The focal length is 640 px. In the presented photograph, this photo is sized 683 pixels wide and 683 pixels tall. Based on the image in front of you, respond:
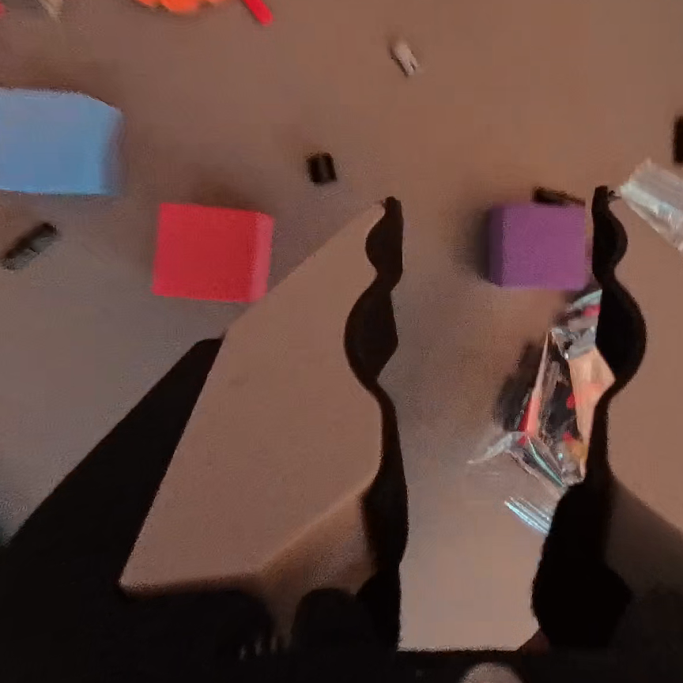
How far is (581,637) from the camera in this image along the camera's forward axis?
0.700 feet

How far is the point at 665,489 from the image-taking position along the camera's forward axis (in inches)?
2.61

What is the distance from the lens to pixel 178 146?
0.20 meters

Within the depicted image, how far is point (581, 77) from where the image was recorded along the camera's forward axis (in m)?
0.19

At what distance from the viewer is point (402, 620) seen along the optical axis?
0.22 meters
